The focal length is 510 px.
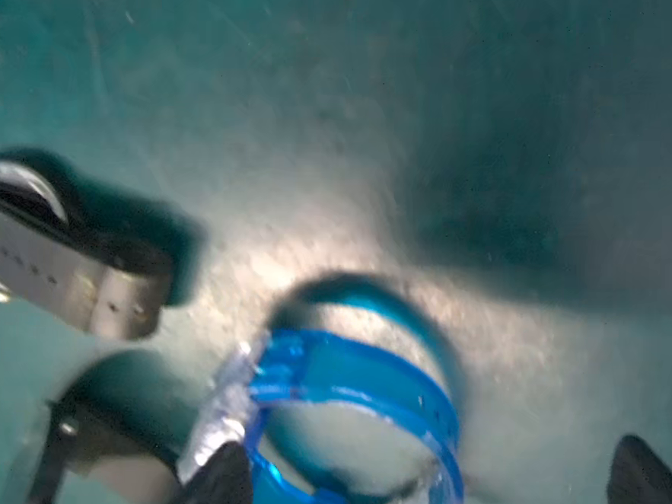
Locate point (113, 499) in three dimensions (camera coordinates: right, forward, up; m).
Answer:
(-0.074, 0.201, -0.078)

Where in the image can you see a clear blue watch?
(359, 425)

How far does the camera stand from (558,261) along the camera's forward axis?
0.141 metres

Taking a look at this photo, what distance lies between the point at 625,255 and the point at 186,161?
132 millimetres

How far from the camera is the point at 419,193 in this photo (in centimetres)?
14.6

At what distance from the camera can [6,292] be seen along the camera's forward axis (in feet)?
0.610

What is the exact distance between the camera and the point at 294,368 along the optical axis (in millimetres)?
140

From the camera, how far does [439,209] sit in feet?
0.479

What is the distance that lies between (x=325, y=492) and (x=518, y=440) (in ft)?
0.215

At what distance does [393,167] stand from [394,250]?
0.023 m

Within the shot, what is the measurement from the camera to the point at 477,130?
0.138m

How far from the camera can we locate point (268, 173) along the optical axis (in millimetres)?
157

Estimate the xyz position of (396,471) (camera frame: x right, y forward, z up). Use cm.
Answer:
(2.1, 17.2, -6.5)

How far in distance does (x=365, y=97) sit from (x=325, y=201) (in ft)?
0.102

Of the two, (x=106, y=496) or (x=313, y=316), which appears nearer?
(x=313, y=316)

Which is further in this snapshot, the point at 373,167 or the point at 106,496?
the point at 106,496

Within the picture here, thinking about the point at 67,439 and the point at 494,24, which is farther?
the point at 67,439

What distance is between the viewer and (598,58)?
124 millimetres
